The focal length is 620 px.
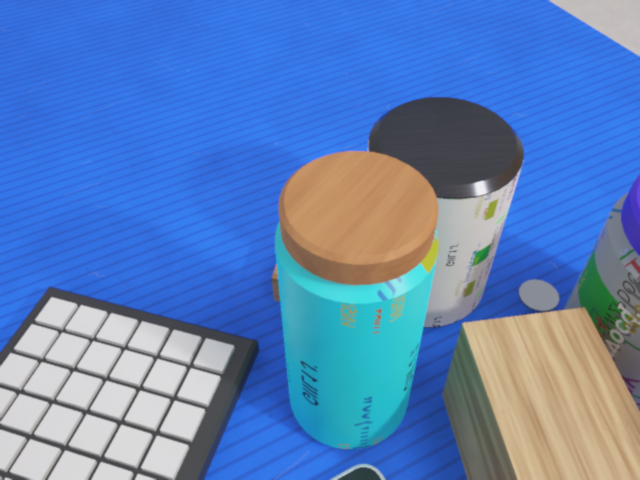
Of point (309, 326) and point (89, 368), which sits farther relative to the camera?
point (89, 368)

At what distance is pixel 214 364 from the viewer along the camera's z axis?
32.2 cm

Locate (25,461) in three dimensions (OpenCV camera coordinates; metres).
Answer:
(-0.136, 0.103, 0.288)

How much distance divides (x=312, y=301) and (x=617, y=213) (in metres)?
0.153

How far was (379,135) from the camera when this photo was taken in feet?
0.978

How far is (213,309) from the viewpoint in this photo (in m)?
0.366

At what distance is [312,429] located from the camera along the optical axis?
11.80 inches

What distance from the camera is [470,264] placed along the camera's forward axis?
1.031 feet

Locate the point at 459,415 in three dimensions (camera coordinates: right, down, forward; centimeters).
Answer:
(6.7, 8.4, 29.9)

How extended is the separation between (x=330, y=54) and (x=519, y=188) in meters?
0.216

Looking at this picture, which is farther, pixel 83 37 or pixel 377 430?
pixel 83 37

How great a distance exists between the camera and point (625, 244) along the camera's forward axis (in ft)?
0.873

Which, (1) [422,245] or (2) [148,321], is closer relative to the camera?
(1) [422,245]

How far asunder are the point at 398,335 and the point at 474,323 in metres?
0.057

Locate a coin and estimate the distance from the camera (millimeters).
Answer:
[538,296], 367 millimeters

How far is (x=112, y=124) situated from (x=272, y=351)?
0.246m

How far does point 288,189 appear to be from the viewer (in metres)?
0.222

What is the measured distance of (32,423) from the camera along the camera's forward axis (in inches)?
11.84
